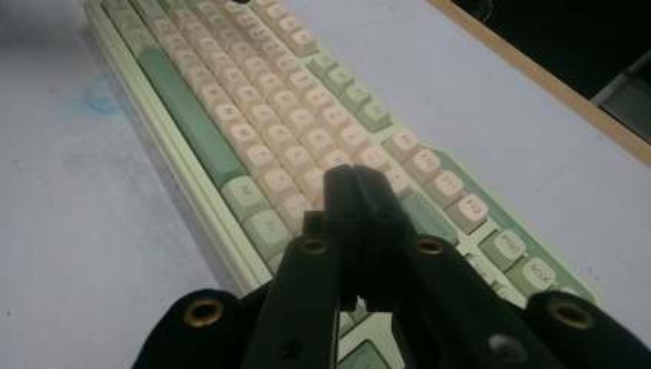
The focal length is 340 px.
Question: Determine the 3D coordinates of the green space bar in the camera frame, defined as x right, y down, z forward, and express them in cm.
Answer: (-5.4, -1.0, 17.8)

